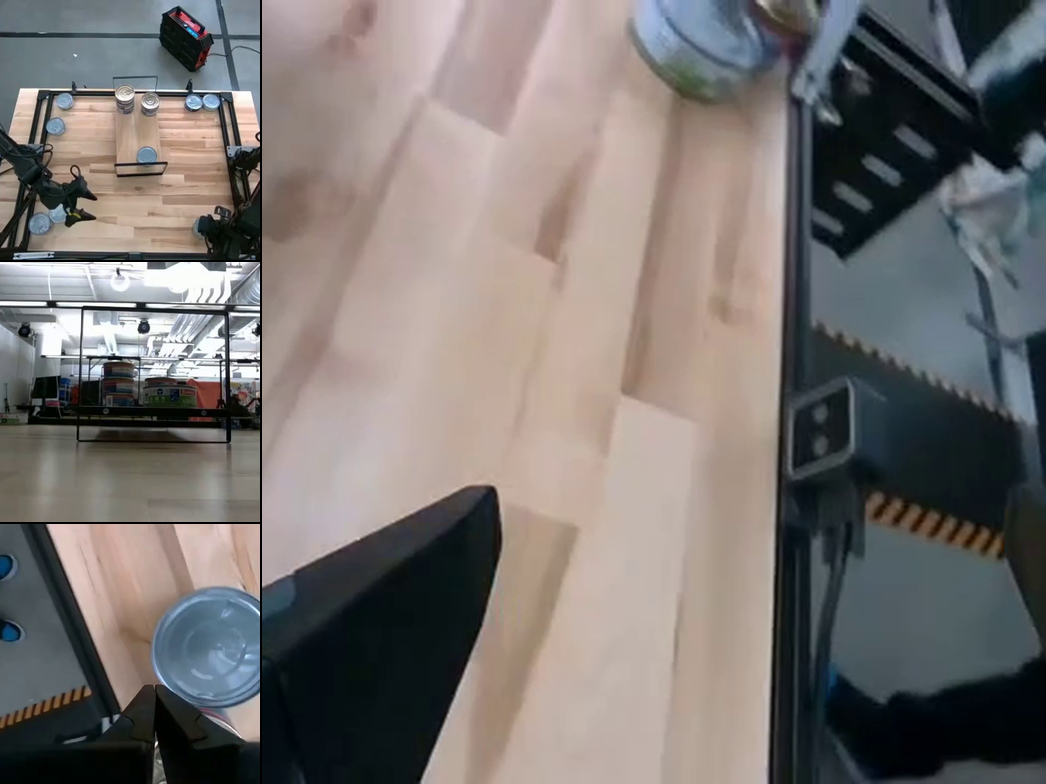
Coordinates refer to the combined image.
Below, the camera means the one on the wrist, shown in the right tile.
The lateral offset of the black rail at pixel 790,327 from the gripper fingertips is 0.045 m to the right.
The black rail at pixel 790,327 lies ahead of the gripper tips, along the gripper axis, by 0.314 m.
